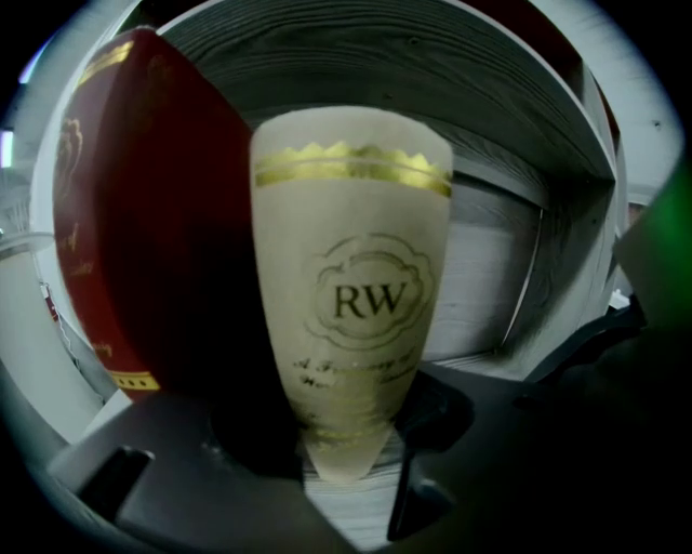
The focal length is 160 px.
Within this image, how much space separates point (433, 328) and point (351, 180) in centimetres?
25.5

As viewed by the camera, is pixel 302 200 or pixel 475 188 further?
pixel 475 188

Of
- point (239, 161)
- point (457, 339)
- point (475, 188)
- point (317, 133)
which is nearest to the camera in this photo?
point (317, 133)

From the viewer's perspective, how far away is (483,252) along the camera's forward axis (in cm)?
19.1

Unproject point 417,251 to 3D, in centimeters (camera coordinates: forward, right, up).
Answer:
(3.9, 1.8, 0.6)

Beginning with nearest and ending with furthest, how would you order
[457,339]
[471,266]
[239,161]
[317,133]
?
[317,133] → [239,161] → [471,266] → [457,339]

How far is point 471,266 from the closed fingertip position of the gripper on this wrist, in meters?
0.20

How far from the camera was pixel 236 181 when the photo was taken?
78mm

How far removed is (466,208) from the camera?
6.74 inches

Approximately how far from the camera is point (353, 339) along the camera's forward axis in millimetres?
41

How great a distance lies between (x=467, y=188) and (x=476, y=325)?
21.6 cm

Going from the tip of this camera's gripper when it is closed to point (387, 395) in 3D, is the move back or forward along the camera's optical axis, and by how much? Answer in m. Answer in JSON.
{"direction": "back", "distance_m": 0.057}

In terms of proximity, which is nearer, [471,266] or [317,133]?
[317,133]

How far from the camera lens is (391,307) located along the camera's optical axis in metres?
0.04

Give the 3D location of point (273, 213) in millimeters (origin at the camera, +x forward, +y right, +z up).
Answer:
(36, -18, 15)

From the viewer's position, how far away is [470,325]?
0.751 ft

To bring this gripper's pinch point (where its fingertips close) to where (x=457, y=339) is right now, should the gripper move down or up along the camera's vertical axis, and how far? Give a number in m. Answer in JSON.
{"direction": "down", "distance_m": 0.052}

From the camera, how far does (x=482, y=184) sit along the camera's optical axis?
0.16m

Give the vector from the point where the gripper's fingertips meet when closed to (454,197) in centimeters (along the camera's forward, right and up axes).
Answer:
(5.7, 12.5, 15.1)

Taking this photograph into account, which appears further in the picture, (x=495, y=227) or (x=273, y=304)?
(x=495, y=227)

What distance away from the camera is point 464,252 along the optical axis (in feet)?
0.62

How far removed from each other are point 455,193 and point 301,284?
0.22 meters

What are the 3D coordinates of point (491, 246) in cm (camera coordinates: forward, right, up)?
(18.8, 20.9, 4.5)

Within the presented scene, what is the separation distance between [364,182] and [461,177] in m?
0.21

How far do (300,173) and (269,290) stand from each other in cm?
3.2

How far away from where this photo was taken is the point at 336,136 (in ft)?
0.09

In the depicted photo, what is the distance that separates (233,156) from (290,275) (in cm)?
8.8
